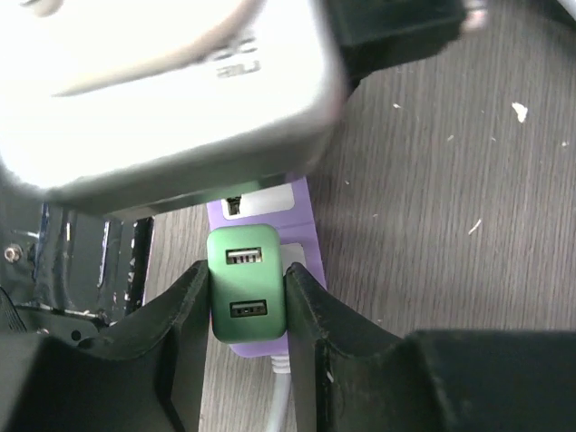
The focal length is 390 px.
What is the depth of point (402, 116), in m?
0.21
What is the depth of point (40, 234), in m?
0.24
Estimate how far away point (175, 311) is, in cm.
9.4
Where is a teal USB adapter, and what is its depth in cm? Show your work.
Location: (241, 245)
Edge pixels: (242, 226), (250, 341)
Apparent span = √((250 - 242)² + (341 - 226)²) = 115 px
True span ≈ 4.0 cm
Distance from the camera = focal length · true span / apparent span = 390 · 4.0 / 115 = 13.6 cm
